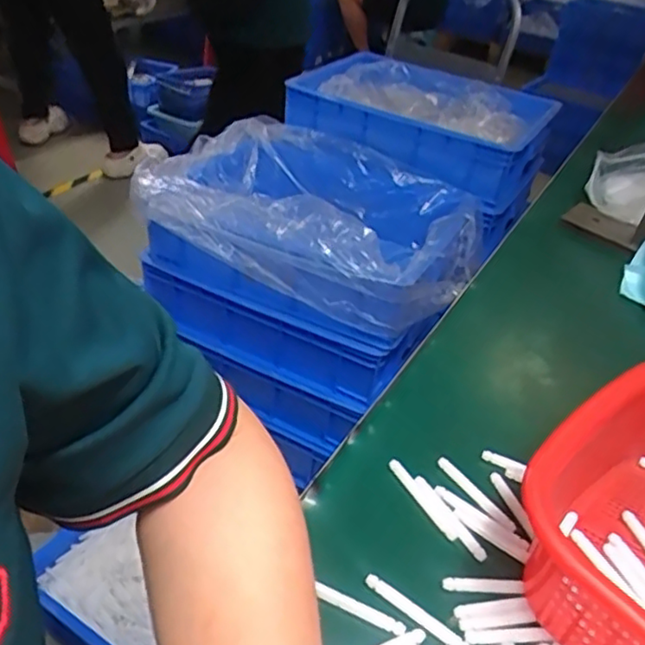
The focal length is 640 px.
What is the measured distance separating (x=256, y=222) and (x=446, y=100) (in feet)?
1.606

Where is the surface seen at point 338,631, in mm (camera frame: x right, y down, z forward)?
(8, 150, 309)

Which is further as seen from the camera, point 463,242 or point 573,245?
point 463,242

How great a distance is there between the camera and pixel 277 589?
10.61 inches

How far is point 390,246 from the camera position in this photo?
1.026 m

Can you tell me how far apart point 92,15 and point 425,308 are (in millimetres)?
1591

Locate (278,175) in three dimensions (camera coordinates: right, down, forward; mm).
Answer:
(-74, -249, 1084)

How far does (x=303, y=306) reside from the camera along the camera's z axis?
2.741 ft

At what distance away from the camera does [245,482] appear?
0.310m

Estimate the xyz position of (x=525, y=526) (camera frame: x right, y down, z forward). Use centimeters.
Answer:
(11.8, 11.8, 37.1)

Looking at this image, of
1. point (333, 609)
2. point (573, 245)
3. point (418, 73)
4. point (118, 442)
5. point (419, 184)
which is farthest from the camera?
point (418, 73)

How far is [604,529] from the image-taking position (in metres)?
0.355

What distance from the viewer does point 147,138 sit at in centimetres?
236.6

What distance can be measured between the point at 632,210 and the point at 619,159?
56 mm

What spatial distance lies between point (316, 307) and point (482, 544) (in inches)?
19.76

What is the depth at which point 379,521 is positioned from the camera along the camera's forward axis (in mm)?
360

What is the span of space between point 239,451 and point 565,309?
43.5 cm

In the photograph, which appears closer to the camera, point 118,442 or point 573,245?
point 118,442

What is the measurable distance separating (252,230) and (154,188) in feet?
0.502

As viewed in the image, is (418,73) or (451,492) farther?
(418,73)

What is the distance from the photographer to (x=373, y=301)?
0.784 m

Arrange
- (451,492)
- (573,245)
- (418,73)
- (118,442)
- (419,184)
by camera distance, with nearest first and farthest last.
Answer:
(118,442)
(451,492)
(573,245)
(419,184)
(418,73)

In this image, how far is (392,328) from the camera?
0.800m
